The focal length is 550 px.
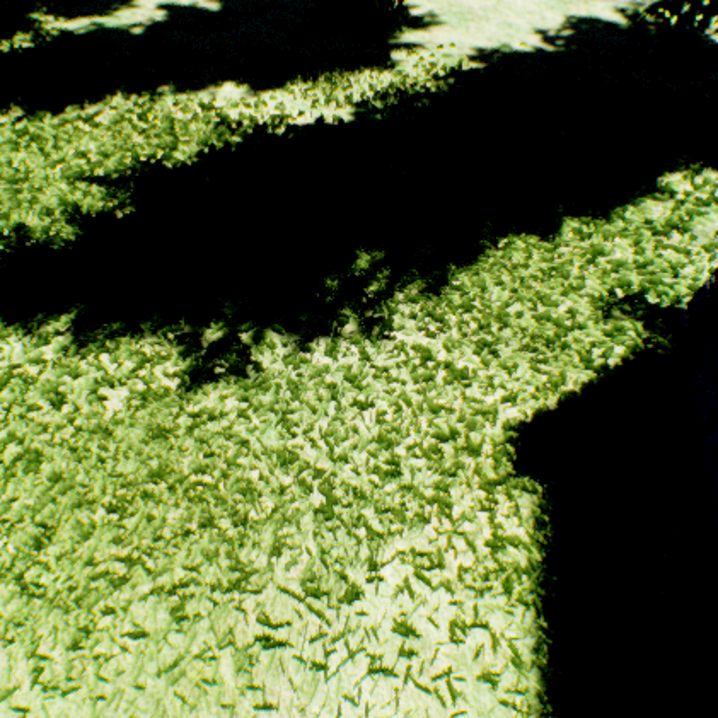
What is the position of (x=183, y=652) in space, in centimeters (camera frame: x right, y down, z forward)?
(-87, 142, 282)

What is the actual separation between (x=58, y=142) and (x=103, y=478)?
4155 millimetres

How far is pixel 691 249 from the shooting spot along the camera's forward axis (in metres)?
4.94

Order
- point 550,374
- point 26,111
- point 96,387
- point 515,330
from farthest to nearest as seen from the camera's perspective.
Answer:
point 26,111, point 515,330, point 550,374, point 96,387

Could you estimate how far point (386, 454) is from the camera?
138 inches

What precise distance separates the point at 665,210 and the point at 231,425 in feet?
15.5

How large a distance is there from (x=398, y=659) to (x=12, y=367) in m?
3.09

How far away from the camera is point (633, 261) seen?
192 inches

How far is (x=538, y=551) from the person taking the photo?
10.6ft

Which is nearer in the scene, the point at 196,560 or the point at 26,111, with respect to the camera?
the point at 196,560

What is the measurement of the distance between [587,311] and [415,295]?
1.41 m

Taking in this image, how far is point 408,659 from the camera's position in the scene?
2.92 meters

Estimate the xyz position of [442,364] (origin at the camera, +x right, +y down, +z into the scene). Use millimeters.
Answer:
(599, 22, 4007)

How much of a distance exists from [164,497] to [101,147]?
4.27 m

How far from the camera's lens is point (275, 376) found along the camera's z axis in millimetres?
3908

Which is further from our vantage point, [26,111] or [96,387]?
[26,111]

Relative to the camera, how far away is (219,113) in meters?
6.28

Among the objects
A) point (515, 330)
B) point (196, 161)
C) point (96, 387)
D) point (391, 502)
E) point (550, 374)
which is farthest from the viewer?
point (196, 161)

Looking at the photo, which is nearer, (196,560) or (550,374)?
(196,560)

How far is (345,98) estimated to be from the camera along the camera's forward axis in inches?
278

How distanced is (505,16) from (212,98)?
535 cm

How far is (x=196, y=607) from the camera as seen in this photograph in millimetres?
2958

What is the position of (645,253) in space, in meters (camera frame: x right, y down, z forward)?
(2.61, -0.98, 5.02)
